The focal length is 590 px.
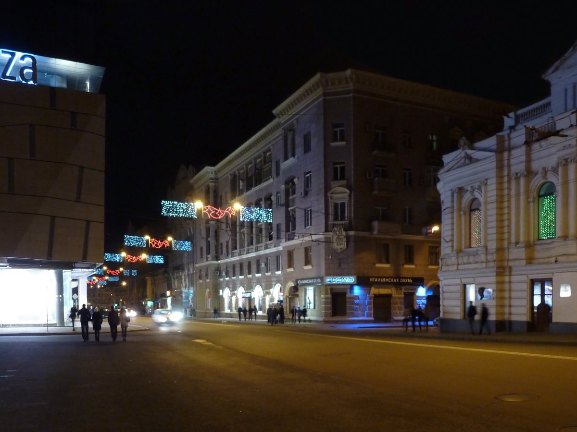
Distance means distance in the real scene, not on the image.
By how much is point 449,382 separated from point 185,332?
22359 millimetres

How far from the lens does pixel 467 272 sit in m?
31.8

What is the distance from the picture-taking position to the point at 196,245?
79.3 m

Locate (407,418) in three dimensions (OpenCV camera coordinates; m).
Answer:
(1.76, 3.02, 8.77)

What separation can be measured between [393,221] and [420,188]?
407cm

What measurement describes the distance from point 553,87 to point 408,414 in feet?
85.5

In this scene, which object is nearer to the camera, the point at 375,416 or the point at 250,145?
the point at 375,416

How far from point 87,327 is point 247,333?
7834mm

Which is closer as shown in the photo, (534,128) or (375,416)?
(375,416)

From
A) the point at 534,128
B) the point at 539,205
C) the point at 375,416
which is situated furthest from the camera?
the point at 539,205

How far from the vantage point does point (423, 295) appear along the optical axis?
159ft

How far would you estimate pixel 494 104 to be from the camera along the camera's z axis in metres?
50.5

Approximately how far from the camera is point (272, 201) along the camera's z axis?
181 feet

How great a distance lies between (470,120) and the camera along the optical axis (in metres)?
50.2

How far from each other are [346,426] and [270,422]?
113 cm

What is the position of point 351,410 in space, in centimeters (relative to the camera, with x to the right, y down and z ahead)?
(101, 312, 945)

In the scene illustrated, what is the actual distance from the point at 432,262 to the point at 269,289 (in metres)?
15.8

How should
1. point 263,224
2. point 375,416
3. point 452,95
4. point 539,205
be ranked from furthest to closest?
point 263,224
point 452,95
point 539,205
point 375,416

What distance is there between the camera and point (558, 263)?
26.5m

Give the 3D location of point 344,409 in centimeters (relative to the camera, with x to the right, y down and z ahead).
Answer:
(91, 314, 953)

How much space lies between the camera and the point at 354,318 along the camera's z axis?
45031 millimetres

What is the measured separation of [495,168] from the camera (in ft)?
99.0

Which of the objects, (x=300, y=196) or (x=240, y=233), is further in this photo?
(x=240, y=233)
